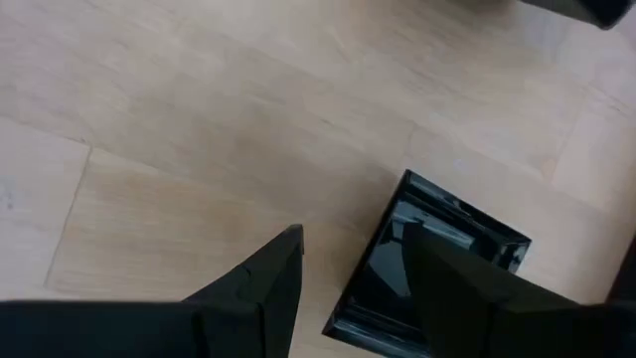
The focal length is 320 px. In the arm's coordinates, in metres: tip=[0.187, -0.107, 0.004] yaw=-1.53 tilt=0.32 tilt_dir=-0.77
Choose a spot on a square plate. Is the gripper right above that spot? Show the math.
Square plate: at (389, 267)
Where the gripper would land: (335, 222)
Gap right in the picture ≈ 0.021 m
Gap up in the picture ≈ -0.019 m
Picture right, in the arm's axes = (cos(yaw), sin(yaw)) = (cos(-1.53), sin(-1.53)) = (0.041, -0.999)
Picture up, in the arm's axes = (-sin(yaw), cos(yaw)) = (0.999, 0.041)
Move = gap right · picture right + gap up · picture up = 0.021 · (0.041, -0.999) + (-0.019) · (0.999, 0.041) = (-0.018, -0.022) m
Target = tip + move = (0.187, -0.107) + (-0.018, -0.022) = (0.169, -0.129) m
Length of the move = √((-0.018)² + (-0.022)²) = 0.028 m
Lined up (within 0.02 m)? 0.028 ≥ 0.02, so no
